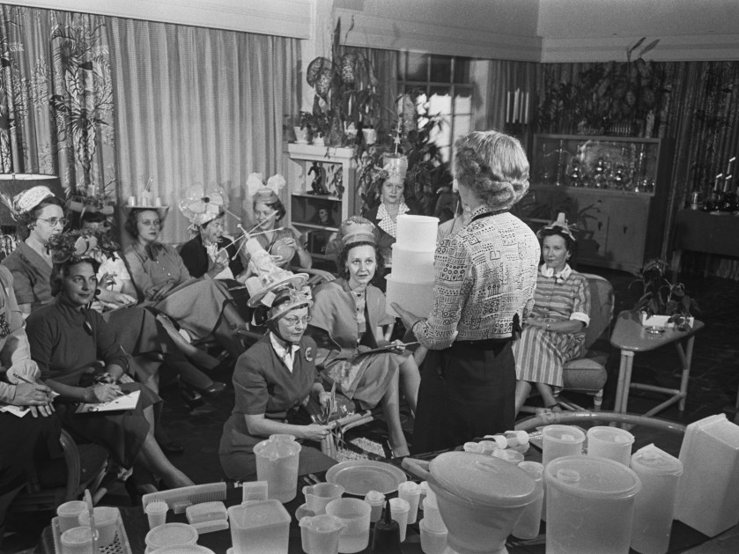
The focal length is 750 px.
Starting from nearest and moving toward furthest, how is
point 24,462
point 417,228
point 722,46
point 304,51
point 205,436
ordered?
point 417,228, point 24,462, point 205,436, point 304,51, point 722,46

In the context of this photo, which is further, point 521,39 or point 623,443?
point 521,39

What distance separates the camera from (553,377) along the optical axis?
3986 millimetres

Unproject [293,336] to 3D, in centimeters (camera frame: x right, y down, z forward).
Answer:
(-28, 22, 279)

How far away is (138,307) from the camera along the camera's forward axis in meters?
3.93

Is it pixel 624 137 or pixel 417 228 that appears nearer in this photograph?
pixel 417 228

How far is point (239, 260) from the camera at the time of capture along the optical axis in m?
4.86

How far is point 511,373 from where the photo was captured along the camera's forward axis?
2457mm

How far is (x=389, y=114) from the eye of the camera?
7.16 meters

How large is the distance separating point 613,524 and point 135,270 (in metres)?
3.40

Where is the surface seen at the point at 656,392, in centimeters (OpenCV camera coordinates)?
(179, 72, 464)

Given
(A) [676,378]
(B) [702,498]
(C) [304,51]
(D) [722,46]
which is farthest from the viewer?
(D) [722,46]

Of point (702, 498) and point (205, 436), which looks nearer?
point (702, 498)

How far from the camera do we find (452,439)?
8.06 ft

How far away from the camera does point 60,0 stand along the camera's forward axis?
4.27 meters

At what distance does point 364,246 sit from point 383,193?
50.1 inches

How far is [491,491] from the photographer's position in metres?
1.22

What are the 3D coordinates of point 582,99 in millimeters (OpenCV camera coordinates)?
(2427, -2016, 8501)

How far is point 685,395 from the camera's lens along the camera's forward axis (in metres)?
4.42

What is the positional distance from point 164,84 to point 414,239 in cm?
338

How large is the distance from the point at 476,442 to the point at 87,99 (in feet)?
11.6

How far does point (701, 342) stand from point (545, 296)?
2226 mm

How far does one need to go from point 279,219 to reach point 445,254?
308cm
